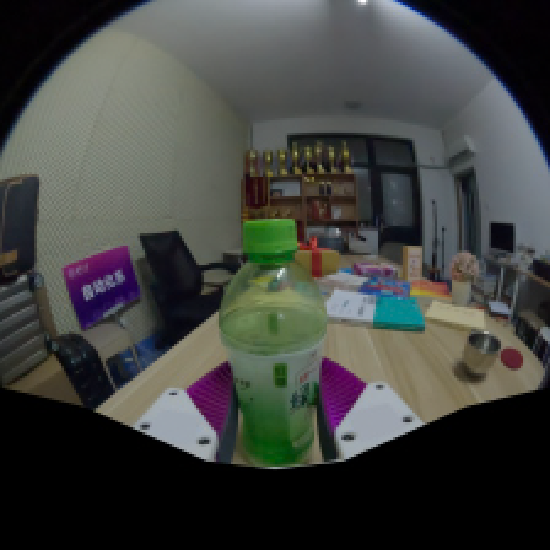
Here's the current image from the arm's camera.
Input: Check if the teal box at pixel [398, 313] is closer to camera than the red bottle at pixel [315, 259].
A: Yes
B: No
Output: A
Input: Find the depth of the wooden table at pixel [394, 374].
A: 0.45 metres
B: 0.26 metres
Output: B
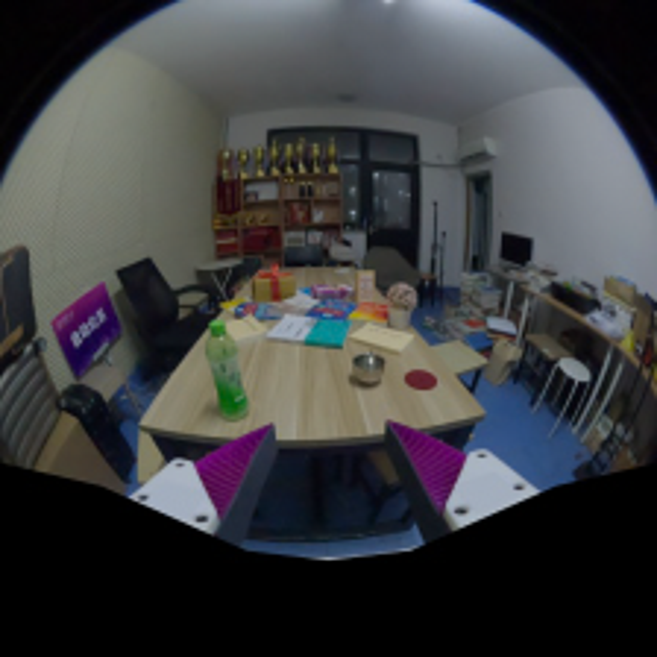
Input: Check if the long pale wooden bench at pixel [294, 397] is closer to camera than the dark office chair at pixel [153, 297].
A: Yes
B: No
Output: A
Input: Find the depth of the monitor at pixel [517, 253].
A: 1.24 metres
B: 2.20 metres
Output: B
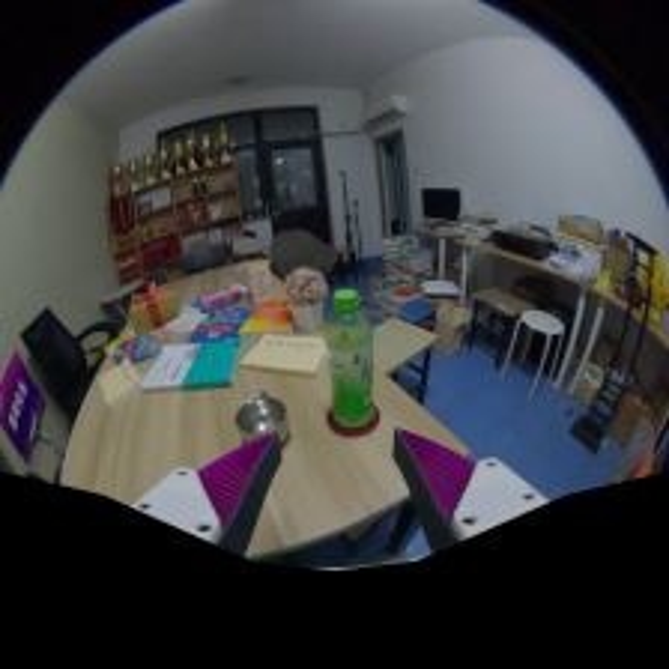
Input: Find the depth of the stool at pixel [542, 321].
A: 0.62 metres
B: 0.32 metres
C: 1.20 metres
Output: C
